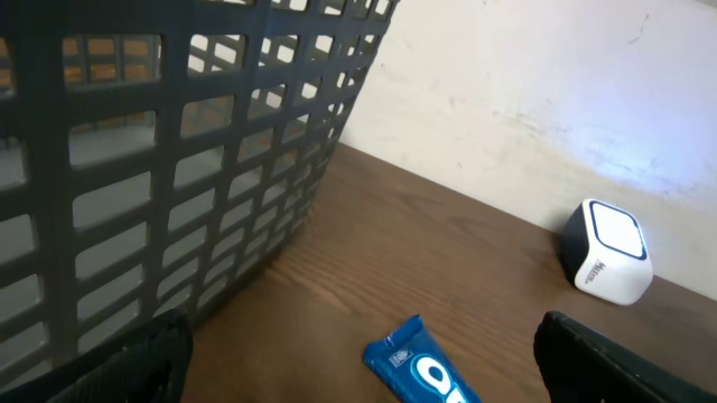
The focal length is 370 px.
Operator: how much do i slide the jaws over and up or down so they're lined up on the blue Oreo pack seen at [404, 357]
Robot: 3.4 cm right; 15.4 cm down
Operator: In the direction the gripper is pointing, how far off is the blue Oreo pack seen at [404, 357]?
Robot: 12.3 cm
